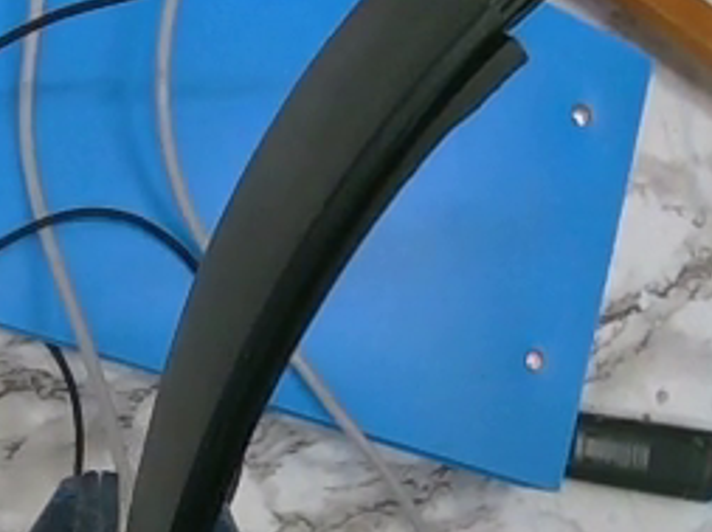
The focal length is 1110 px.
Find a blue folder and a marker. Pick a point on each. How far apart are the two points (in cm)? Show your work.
Blue folder: at (454, 336), depth: about 36.2 cm
Marker: at (617, 451), depth: about 39.5 cm
Difference in the image plane: about 7.8 cm
Depth difference = 39.5 - 36.2 = 3.3 cm
Distance = sqrt(difference in the image plane^2 + depth difference^2) = sqrt(7.8^2 + 3.3^2) = 8.5 cm
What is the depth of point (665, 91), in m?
0.428
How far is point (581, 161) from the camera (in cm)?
38.1
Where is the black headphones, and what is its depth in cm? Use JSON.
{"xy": [429, 43], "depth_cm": 7.9}
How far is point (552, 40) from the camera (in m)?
0.379
